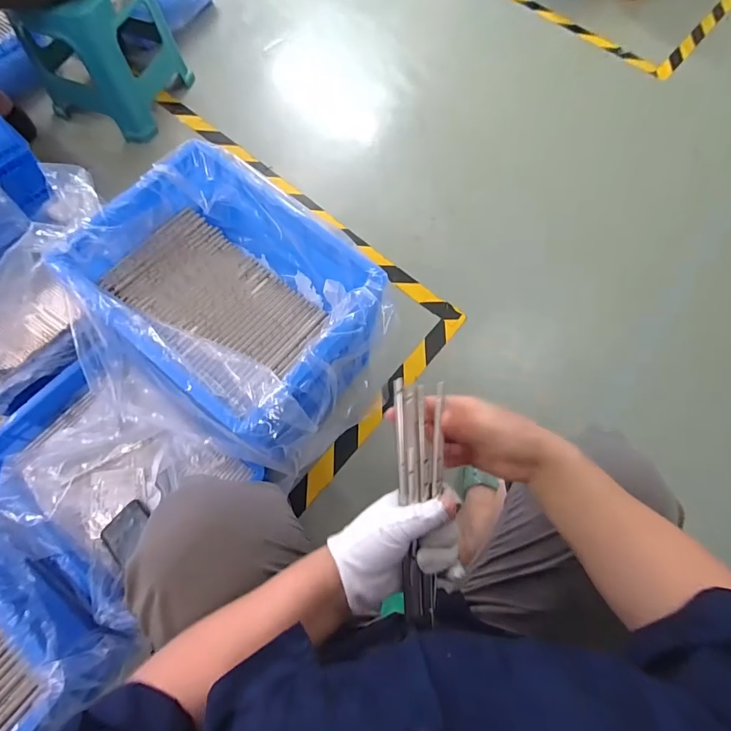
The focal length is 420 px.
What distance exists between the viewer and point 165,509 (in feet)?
1.396

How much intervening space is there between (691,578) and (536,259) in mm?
876

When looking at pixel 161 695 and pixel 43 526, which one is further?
pixel 43 526

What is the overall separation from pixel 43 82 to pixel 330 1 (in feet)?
2.843

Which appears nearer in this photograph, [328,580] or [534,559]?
[328,580]

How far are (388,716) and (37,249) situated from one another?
80.6 cm

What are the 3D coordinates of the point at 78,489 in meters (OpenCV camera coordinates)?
(-0.487, 0.210, 0.712)

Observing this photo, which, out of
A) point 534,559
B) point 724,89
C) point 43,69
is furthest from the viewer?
point 724,89

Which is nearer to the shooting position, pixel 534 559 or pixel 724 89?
pixel 534 559

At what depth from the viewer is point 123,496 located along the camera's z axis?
0.731m

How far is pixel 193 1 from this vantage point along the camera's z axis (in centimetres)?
124.2

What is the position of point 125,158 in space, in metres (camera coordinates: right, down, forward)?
(-0.687, -0.594, 1.200)

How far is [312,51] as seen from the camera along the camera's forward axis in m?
1.285

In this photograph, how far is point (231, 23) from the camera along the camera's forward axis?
1321 millimetres

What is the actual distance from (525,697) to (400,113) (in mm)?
1337

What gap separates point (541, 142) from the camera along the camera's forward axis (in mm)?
1452

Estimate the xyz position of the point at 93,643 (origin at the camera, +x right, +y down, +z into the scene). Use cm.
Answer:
(-37.1, 37.9, 57.3)

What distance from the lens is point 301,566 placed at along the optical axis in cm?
34.2

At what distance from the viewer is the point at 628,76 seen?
1.350 m

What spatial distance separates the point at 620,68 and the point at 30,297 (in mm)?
1733

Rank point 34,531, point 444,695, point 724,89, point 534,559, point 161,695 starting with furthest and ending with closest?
point 724,89 → point 34,531 → point 534,559 → point 161,695 → point 444,695

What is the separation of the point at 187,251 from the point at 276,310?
19.1cm

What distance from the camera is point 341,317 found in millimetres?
597
